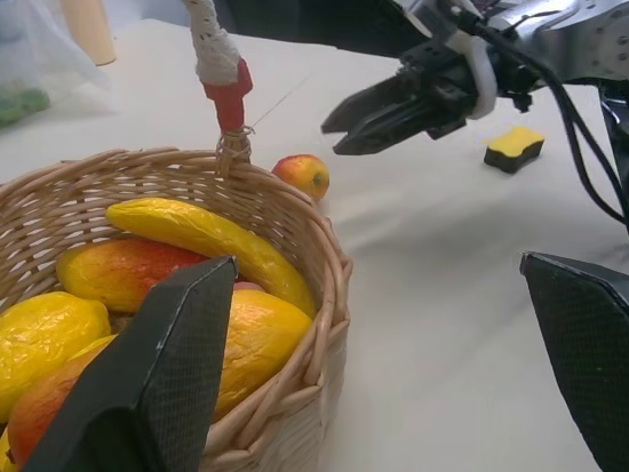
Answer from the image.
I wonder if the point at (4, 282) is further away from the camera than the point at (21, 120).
No.
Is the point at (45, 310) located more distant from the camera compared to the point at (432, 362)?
No.
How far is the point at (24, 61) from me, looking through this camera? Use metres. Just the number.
0.526
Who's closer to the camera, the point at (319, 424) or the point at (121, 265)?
point at (319, 424)
